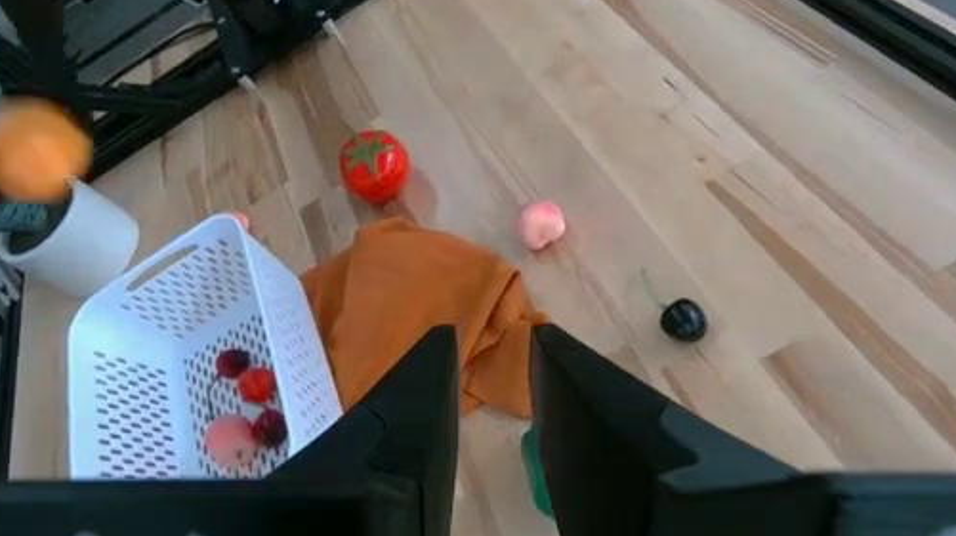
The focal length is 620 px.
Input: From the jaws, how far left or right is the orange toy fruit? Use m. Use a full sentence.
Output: Seen from the wrist camera, the orange toy fruit is offset from the fingertips by 0.183 meters left.
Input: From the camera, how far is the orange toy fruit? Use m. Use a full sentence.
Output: Looking through the camera, the orange toy fruit is about 0.256 meters away.
